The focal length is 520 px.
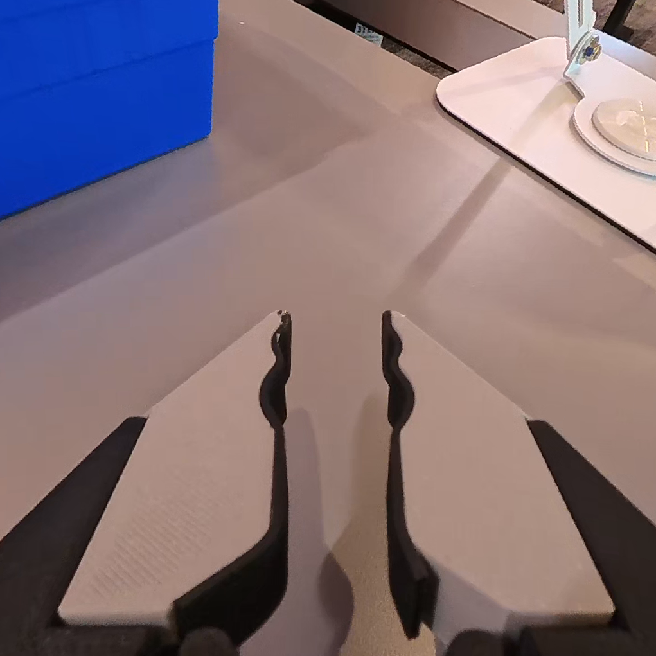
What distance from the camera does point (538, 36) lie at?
16.41 inches

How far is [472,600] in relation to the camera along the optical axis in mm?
62

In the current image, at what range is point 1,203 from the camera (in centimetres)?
23.0

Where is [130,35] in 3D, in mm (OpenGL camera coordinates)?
(-79, 116, -218)

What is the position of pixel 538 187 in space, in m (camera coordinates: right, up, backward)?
(0.119, 0.077, -0.296)

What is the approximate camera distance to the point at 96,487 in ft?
0.26

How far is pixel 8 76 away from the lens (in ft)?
0.64

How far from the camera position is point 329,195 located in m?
0.27

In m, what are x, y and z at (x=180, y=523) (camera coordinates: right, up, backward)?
(-0.021, -0.028, -0.073)

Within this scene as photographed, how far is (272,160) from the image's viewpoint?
0.28m

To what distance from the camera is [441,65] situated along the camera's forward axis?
0.38 m

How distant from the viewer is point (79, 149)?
9.36 inches
